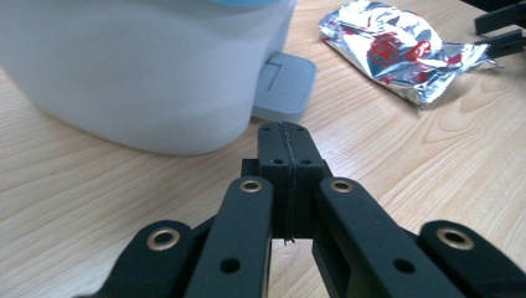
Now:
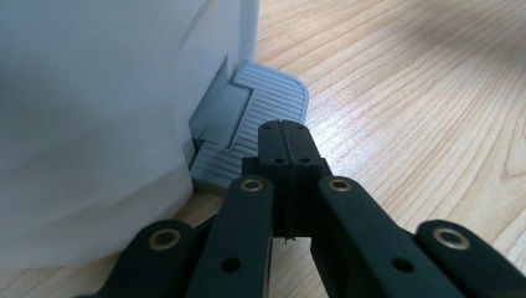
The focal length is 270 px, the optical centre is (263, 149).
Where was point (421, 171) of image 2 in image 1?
[375, 135]
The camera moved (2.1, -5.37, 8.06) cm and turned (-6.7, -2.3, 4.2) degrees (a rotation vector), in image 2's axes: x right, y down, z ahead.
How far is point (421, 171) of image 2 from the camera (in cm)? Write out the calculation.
Same point in image 1: (375, 135)
Lens distortion: small
Corrected for the turn = (375, 135) rotated by (6.7, 2.3, -4.2) degrees = (387, 94)
Disparity in y = 94 - 171 = -77 px
Pixels from centre = 94 - 149 = -55 px
Depth = (focal length * move down - pixels from centre * move ahead) / disparity = (270 * (-5.37) - (-55) * 8.06) / (-77) = (-1449.9 - (-443.3)) / (-77) = -1006.6 / (-77) = 13.1 cm
